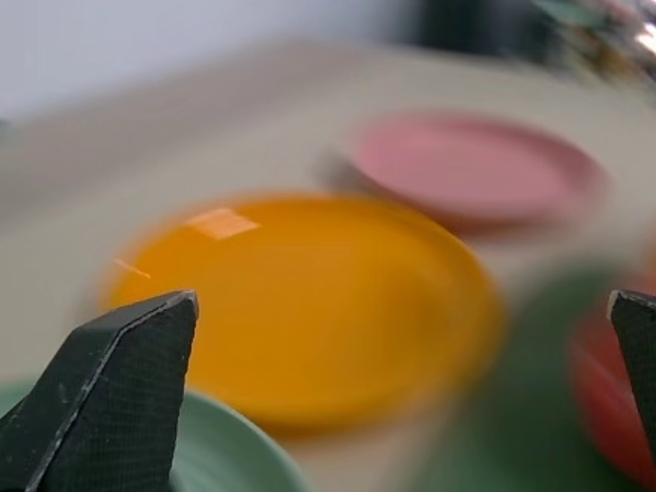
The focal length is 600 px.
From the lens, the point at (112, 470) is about 7 cm away.
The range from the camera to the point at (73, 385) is 7 cm.
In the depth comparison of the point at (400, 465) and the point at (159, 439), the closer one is the point at (159, 439).
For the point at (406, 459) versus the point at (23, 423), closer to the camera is the point at (23, 423).
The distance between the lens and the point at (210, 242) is 36 cm.
